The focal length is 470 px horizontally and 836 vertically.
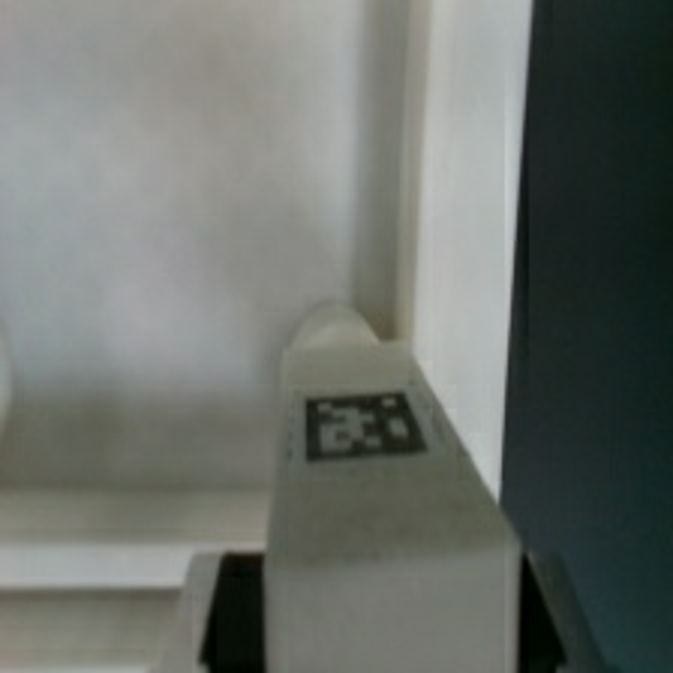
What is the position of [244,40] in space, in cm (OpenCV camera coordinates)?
(-2.8, -4.8, 13.8)

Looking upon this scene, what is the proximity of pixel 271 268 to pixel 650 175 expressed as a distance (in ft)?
0.419

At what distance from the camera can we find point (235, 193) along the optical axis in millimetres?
141

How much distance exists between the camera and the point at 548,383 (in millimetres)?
162

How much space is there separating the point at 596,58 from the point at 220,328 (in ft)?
0.425

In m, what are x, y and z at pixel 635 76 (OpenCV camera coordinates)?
(0.097, -0.047, 0.157)

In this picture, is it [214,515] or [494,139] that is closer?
[494,139]

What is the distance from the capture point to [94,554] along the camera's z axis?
0.130 m

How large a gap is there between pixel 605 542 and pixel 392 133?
0.368 feet

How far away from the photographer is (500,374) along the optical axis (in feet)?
0.433

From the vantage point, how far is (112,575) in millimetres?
129

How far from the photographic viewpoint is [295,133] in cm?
14.2

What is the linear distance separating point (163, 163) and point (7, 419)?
0.062 meters

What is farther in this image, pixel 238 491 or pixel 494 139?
pixel 238 491

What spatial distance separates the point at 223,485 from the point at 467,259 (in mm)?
82

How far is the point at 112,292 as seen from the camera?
13.9 centimetres

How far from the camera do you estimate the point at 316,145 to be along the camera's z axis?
14.3 centimetres

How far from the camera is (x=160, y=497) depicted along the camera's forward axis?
0.477ft

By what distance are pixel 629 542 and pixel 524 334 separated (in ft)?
0.198

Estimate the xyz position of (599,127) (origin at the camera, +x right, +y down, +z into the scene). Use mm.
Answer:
(85, -38, 157)
